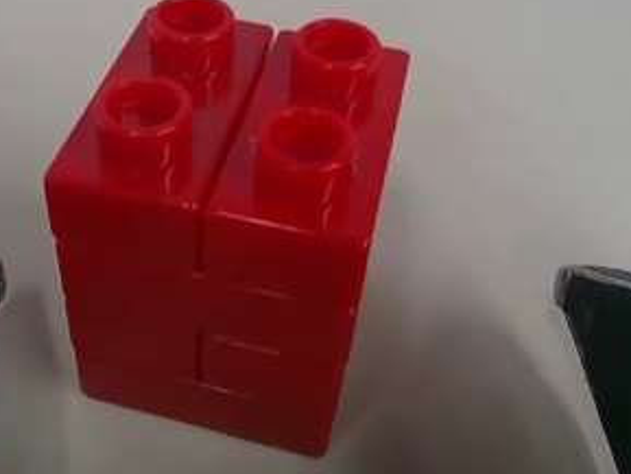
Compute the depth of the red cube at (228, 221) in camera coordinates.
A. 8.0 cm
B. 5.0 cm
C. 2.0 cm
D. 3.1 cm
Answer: A
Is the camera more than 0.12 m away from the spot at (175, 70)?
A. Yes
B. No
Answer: B
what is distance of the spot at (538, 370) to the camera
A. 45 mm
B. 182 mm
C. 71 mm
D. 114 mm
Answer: D
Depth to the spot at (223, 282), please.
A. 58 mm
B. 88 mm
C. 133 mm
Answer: B
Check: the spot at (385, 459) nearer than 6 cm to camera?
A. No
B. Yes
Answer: A
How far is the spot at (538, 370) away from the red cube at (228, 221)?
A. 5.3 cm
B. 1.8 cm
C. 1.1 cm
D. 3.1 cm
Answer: A
